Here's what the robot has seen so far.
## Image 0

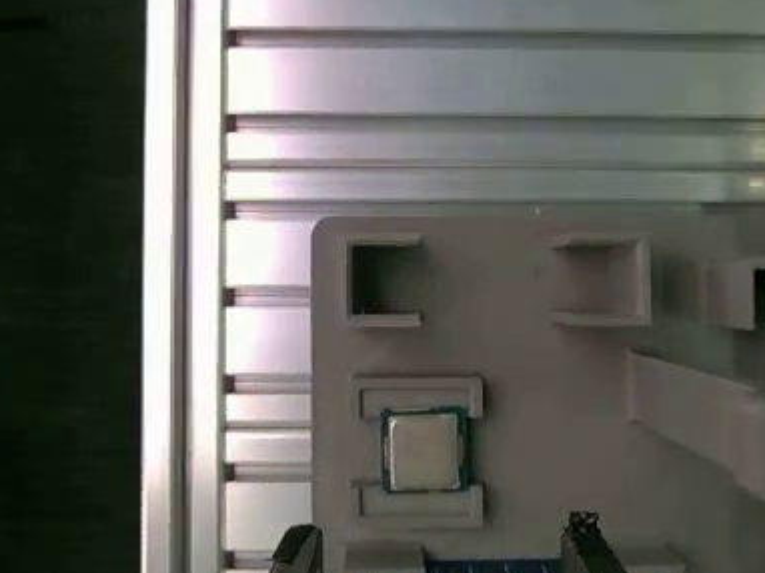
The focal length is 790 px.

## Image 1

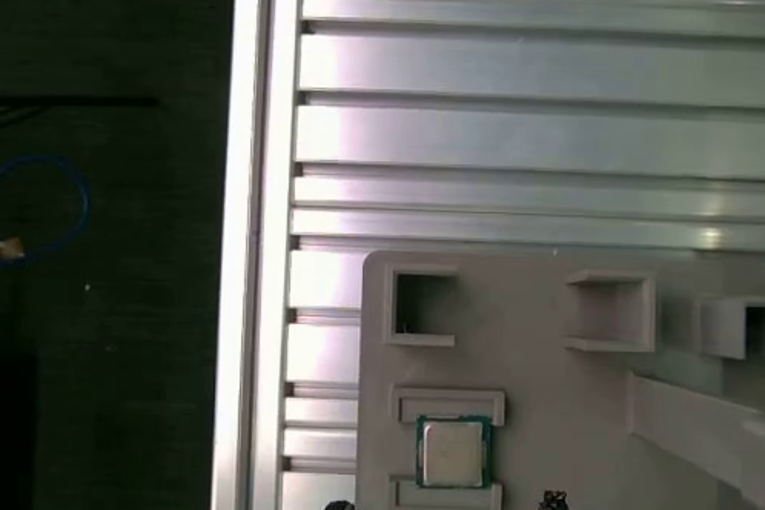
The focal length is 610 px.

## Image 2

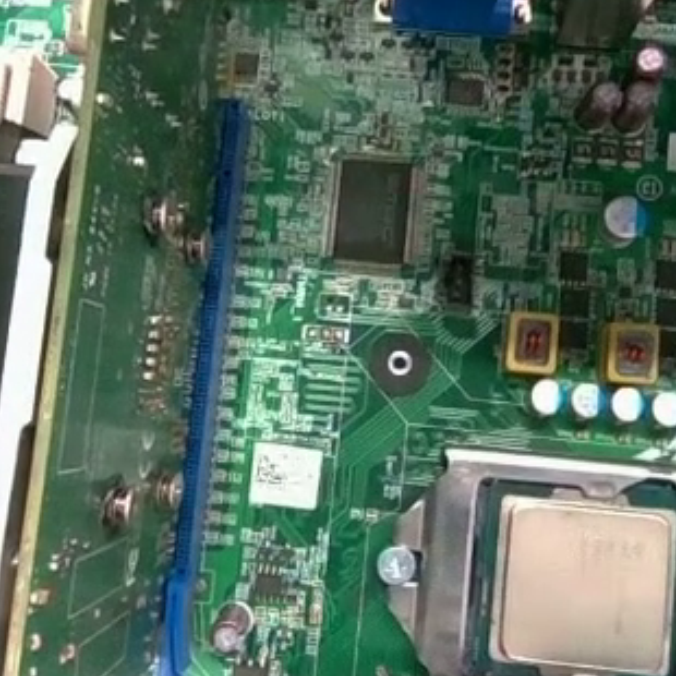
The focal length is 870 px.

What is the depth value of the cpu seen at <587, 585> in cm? About 15.6 cm from the camera.
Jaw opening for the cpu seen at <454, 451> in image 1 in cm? That'd be about 3.7 cm.
